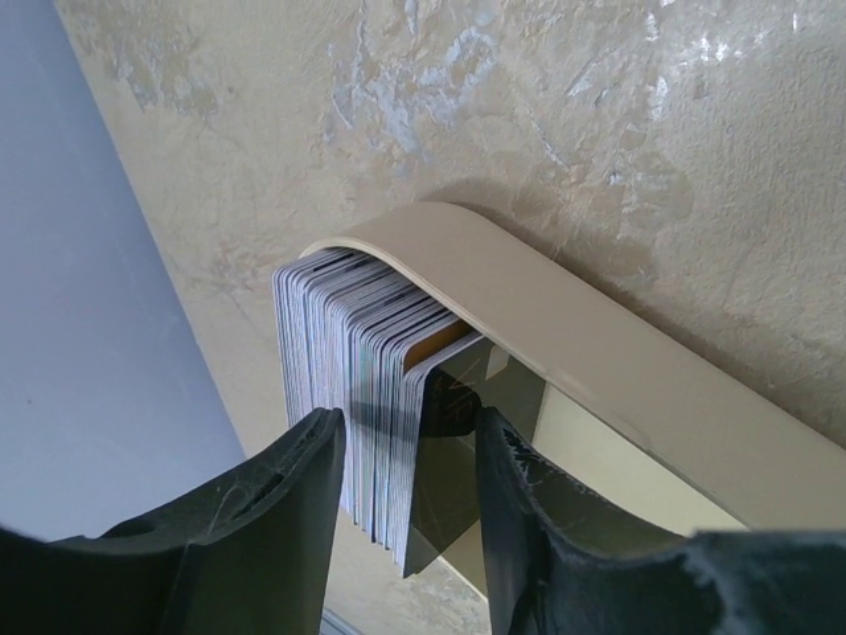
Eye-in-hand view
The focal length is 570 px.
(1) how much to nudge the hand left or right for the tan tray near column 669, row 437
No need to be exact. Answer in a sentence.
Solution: The off-center distance of the tan tray near column 669, row 437 from the gripper centerline is 0.05 m right.
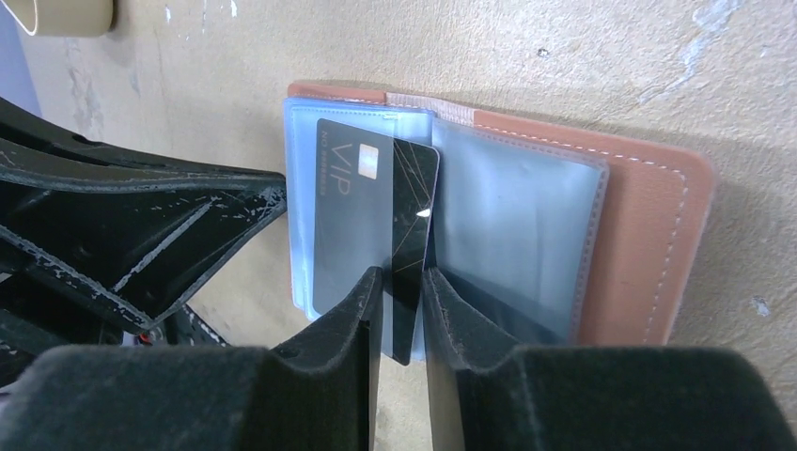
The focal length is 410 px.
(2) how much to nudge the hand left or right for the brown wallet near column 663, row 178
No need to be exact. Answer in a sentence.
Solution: The off-center distance of the brown wallet near column 663, row 178 from the gripper centerline is 0.06 m right.
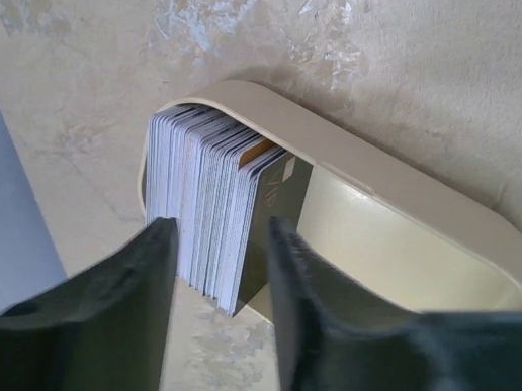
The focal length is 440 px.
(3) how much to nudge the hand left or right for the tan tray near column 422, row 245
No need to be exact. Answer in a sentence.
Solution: The off-center distance of the tan tray near column 422, row 245 from the gripper centerline is 0.09 m right.
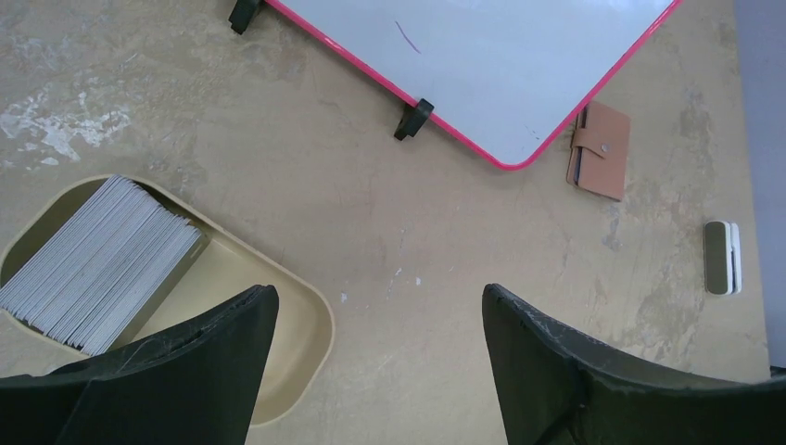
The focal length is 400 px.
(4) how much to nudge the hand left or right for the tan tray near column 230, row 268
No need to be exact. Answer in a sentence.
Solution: The off-center distance of the tan tray near column 230, row 268 from the gripper centerline is 0.12 m left.
